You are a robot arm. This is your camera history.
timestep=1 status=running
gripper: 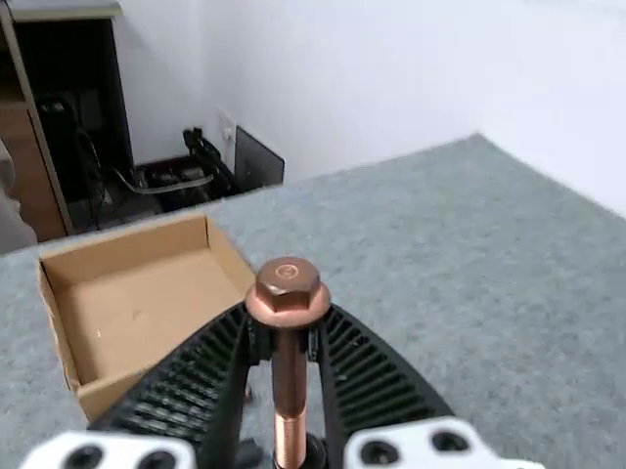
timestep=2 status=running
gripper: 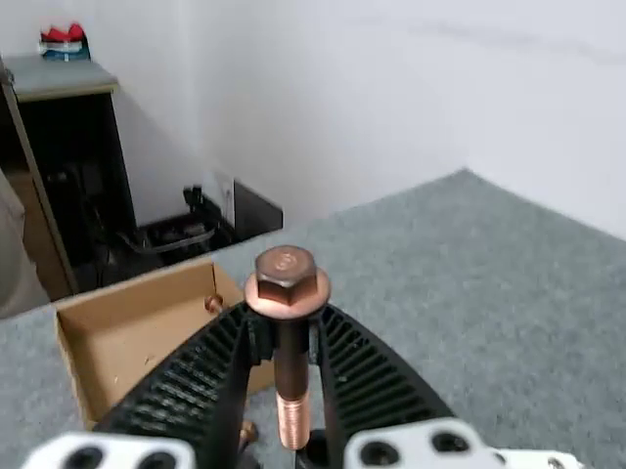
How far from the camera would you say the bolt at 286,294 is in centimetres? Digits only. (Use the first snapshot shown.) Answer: 11.5
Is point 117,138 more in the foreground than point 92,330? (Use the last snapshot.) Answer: No.
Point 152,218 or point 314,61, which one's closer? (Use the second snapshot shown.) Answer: point 314,61
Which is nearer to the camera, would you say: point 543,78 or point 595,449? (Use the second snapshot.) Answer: point 595,449
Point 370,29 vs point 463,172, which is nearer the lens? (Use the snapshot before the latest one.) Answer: point 463,172
